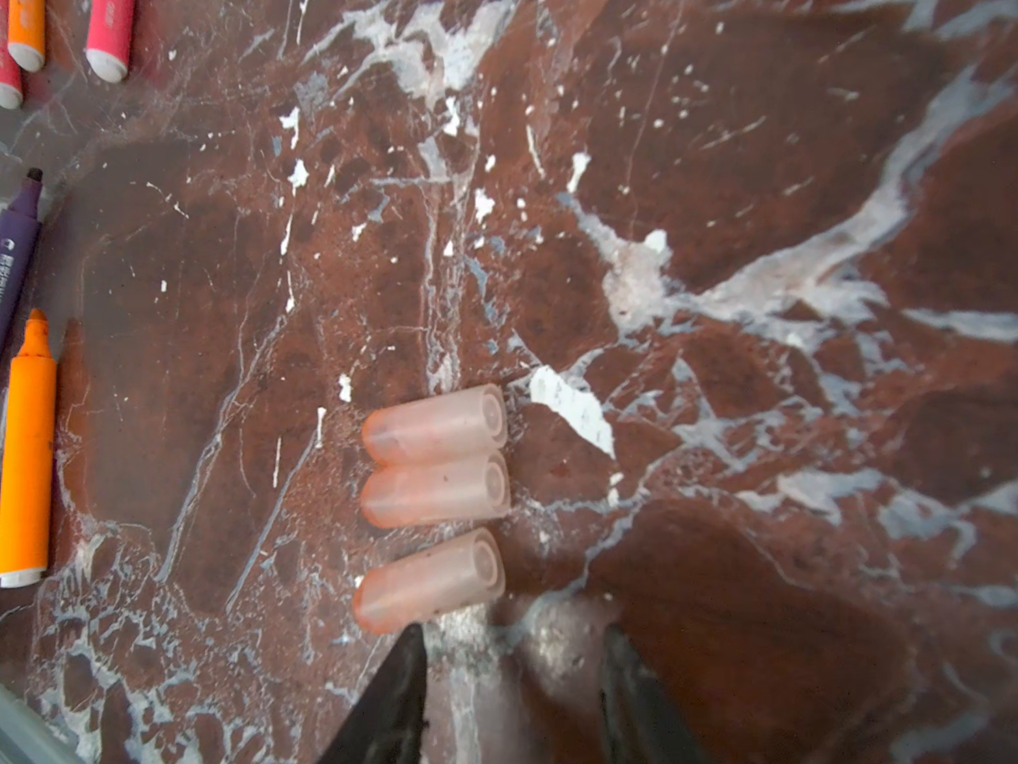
Q: Consider the pale pinkish pen cap at (451,576). Is the orange pen at (22,554) to its right or its left in the image?
A: Left
Q: what sideways direction should the purple pen at (9,256) move in to be centred in the image horizontally?
A: Right
Q: If someone dragged the purple pen at (9,256) to the pale pinkish pen cap at (451,576), would that drag bring the object closer to the camera or farther from it?
A: Closer
Q: hey, quick one: if someone slid the orange pen at (22,554) over to the pale pinkish pen cap at (451,576), would it be getting closer to the camera or farther from it?
A: Closer
